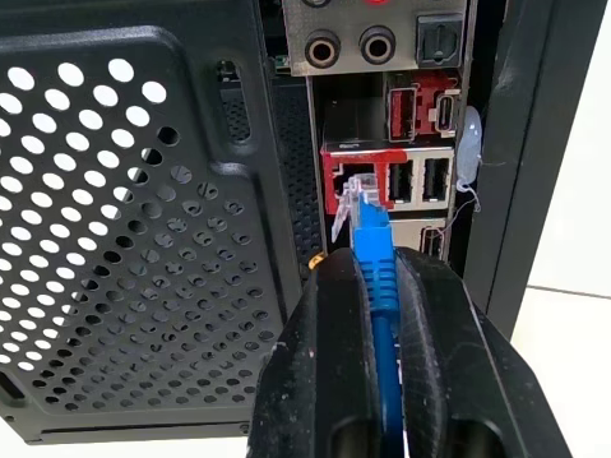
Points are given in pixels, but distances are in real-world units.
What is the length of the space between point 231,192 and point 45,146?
0.04 metres

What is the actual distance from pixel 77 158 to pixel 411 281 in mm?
84

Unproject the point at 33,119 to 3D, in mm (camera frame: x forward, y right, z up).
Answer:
(111, -59, 24)

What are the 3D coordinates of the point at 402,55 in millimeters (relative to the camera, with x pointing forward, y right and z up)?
(106, 21, 37)

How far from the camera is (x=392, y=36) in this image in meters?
0.10

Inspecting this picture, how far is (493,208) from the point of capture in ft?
0.42

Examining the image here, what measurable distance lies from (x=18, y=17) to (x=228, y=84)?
0.137 ft

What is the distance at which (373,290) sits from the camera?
0.09 meters

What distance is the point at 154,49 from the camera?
0.329 ft

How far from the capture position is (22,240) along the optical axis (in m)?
0.14

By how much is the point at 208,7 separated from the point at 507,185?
0.08 m

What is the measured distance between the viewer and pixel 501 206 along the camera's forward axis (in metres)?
0.13

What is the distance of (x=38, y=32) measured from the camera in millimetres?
99

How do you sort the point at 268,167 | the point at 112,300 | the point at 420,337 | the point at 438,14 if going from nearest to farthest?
the point at 420,337, the point at 438,14, the point at 268,167, the point at 112,300

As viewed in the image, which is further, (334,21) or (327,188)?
(327,188)

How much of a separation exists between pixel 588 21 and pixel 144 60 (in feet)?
0.29

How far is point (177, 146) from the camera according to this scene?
0.12 meters

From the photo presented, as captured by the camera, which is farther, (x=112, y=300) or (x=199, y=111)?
(x=112, y=300)

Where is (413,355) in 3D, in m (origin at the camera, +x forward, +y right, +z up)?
(0.073, 0.016, -0.018)

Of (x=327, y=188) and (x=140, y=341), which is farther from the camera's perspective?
(x=140, y=341)

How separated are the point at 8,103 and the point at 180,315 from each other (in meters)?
0.08

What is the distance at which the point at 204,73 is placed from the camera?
10.6 cm

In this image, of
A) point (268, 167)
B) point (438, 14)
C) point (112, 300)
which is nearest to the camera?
point (438, 14)
